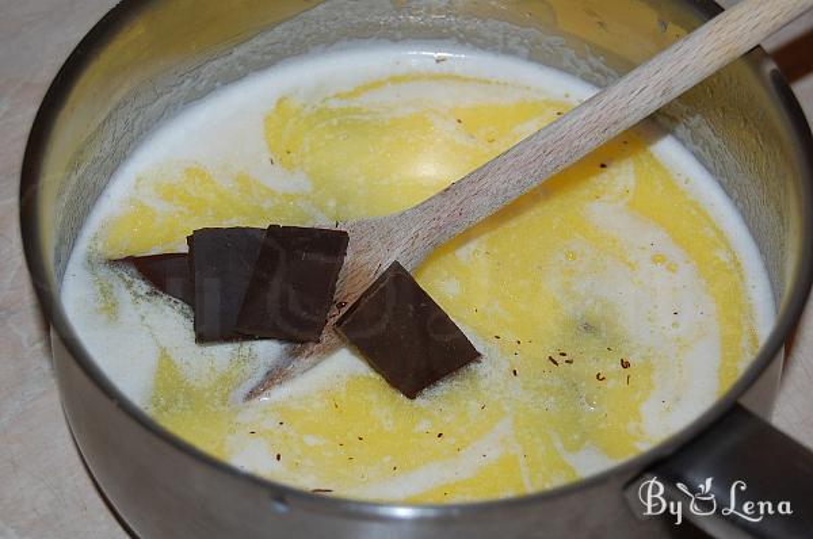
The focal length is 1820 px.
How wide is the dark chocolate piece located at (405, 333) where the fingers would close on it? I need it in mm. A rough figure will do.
The dark chocolate piece located at (405, 333): about 21mm.

